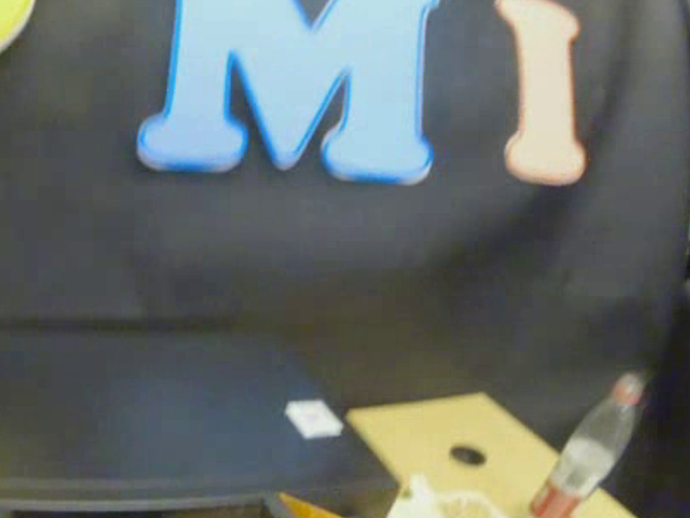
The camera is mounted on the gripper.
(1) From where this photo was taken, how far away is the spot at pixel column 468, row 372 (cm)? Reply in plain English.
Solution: It's about 92.1 centimeters away.
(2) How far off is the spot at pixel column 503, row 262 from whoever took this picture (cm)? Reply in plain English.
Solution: The depth is 85.6 centimeters.
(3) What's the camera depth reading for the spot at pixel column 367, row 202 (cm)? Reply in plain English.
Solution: About 70.7 centimeters.
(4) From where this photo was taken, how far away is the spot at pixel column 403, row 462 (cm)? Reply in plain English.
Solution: Approximately 59.1 centimeters.
